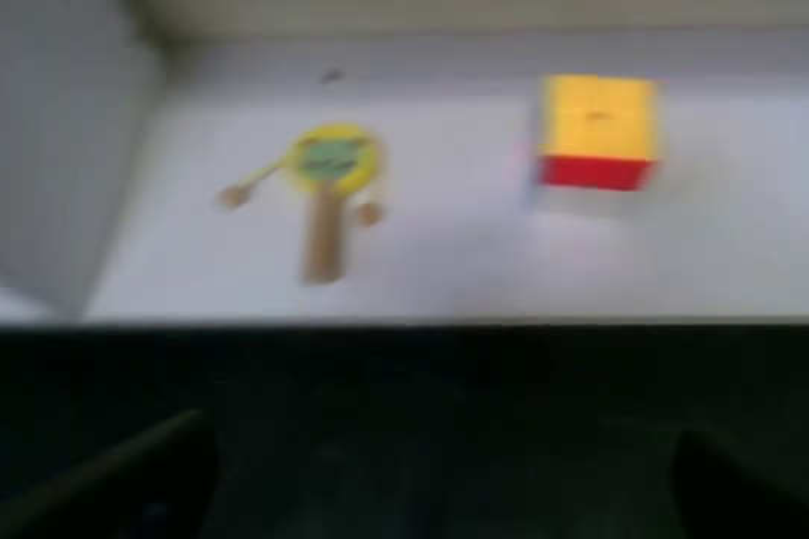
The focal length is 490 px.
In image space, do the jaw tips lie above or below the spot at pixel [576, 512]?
Above.
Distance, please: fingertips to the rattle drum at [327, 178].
Roughly 224 mm.
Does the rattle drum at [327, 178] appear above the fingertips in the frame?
Yes.
